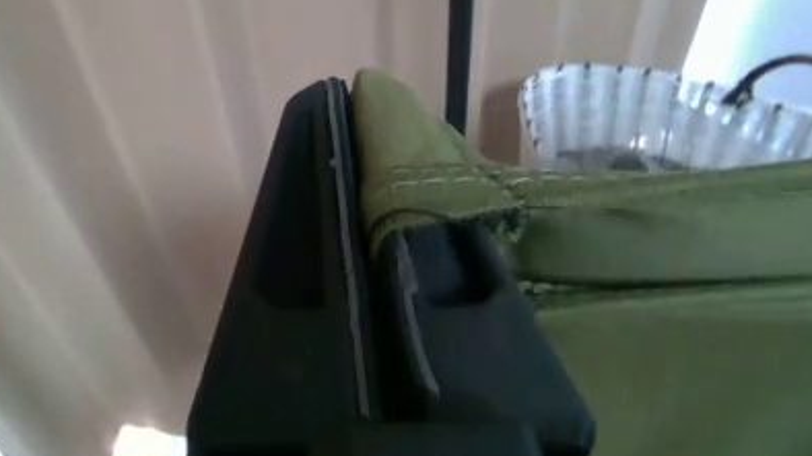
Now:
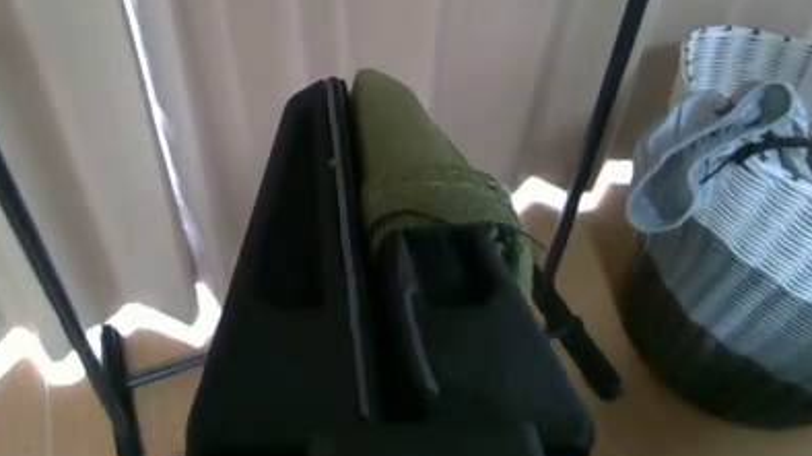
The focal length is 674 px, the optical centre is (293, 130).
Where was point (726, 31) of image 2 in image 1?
[559, 72]
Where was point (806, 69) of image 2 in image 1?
[644, 97]
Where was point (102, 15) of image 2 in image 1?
out of view
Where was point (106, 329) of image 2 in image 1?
out of view
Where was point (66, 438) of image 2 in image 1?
out of view
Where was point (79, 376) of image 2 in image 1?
out of view
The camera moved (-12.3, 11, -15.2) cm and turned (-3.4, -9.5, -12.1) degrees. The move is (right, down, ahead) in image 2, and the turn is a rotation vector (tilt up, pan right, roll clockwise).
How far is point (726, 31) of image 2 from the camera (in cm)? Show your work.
Match in image 1: (559, 72)
Lens distortion: small
Without the rotation = (559, 72) rotated by (3.4, 9.5, 12.1) degrees = (711, 100)
Disparity in y = 100 - 31 = 69 px
Pixels from centre = 100 - 130 = -30 px
Depth = (focal length × move down - pixels from centre × move ahead) / disparity = (674 × 11 - (-30) × (-15.2)) / 69 = (7414 - 456) / 69 = 6958 / 69 = 100.8 cm
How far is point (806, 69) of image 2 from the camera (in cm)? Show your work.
Match in image 1: (644, 97)
Lens distortion: too large to triangulate
Depth ≈ 97.1 cm
